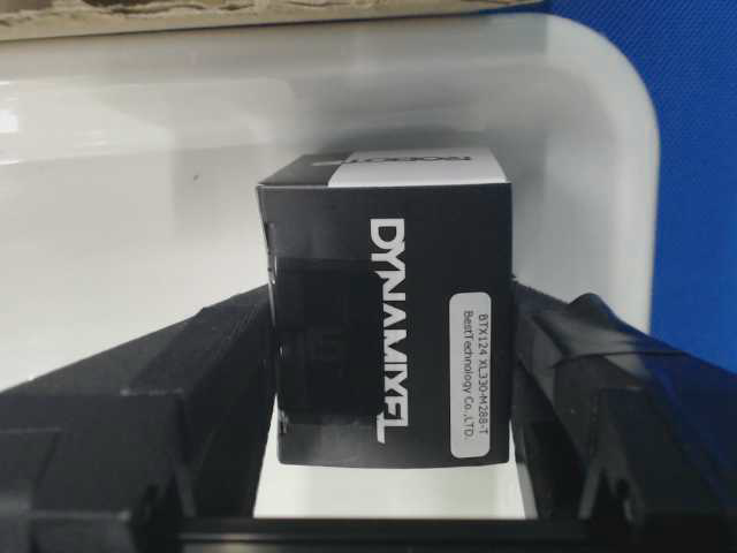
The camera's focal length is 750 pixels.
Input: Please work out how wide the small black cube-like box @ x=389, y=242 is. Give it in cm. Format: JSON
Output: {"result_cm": 4.3}
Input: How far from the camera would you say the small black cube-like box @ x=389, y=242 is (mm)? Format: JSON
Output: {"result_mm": 132}
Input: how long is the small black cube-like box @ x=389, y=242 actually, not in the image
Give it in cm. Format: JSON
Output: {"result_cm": 6.8}
